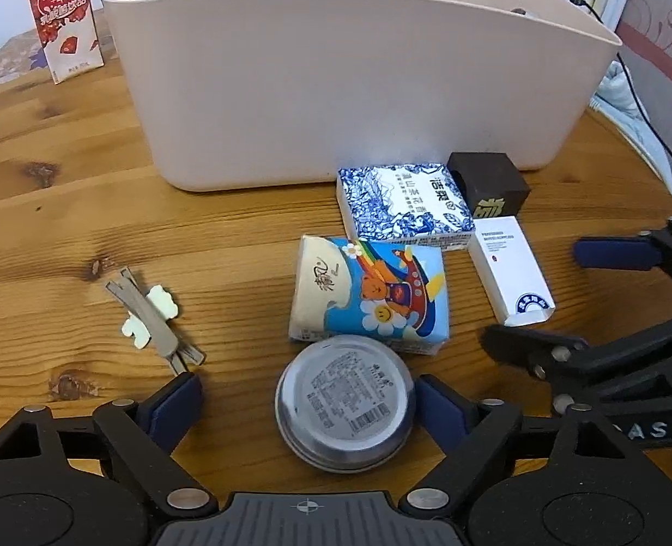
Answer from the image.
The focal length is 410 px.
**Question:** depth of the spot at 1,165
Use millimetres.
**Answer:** ~220 mm.

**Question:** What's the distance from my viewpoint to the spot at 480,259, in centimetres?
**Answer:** ~19.8 cm.

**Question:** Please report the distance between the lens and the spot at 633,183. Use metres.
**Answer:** ~0.287 m.

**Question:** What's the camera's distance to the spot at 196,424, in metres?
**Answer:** ~0.146 m.

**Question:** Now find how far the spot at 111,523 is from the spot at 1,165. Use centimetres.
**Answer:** ~30.0 cm.

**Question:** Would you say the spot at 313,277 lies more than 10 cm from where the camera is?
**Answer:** Yes.

